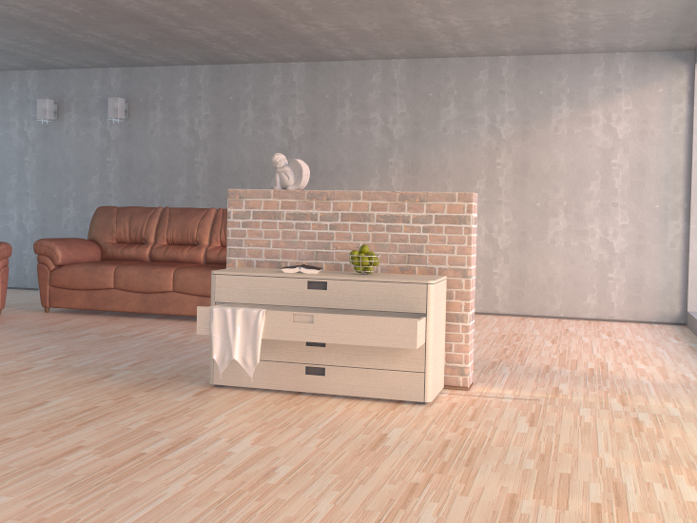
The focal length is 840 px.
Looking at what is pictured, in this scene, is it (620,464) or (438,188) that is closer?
(620,464)

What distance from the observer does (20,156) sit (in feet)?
31.0

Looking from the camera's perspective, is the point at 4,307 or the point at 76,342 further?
the point at 4,307

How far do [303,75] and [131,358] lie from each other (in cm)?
421

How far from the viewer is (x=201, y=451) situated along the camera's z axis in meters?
3.26

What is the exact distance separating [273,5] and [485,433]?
12.6ft

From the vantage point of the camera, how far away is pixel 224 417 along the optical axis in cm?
379

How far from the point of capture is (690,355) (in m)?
5.94

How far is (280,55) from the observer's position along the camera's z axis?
818 cm

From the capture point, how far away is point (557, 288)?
26.0 feet

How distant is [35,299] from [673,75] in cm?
652

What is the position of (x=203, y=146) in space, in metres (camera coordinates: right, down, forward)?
(-1.54, -1.21, 8.85)

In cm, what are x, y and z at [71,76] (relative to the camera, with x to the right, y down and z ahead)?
(-306, -204, 923)

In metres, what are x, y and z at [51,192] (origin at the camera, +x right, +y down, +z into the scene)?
(-3.31, -0.77, 9.36)

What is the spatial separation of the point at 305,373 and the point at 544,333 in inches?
124

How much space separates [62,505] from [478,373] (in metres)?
2.93

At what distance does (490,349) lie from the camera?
19.6ft

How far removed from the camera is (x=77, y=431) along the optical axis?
350 cm

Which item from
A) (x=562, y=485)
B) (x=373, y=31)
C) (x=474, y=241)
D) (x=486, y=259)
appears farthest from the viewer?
(x=486, y=259)

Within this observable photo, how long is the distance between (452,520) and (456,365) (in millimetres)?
1981

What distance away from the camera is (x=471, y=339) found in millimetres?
4589

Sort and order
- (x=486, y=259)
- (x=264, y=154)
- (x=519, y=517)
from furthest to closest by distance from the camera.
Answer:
(x=264, y=154), (x=486, y=259), (x=519, y=517)

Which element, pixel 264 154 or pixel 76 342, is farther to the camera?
pixel 264 154
